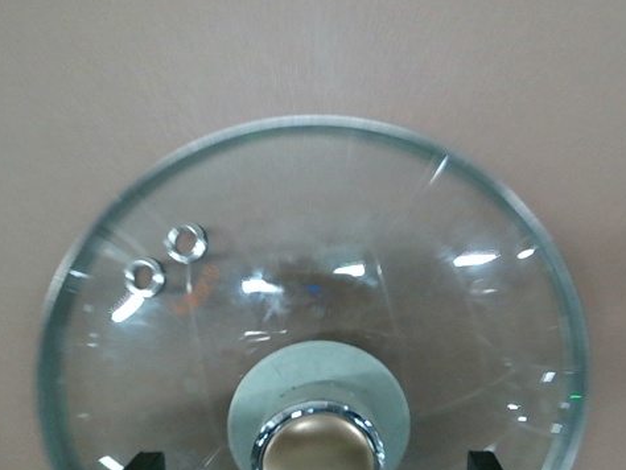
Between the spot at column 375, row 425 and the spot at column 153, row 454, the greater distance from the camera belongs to the spot at column 375, row 425.
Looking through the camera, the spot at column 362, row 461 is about 16.7 centimeters away.
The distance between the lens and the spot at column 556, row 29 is 20.7 centimeters.
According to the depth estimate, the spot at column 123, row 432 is 22.1 centimeters from the camera.
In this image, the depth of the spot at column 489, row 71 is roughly 20.8 centimeters.
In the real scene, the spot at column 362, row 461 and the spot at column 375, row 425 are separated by 1.5 centimeters, point to point.
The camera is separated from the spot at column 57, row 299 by 21.8 centimeters.
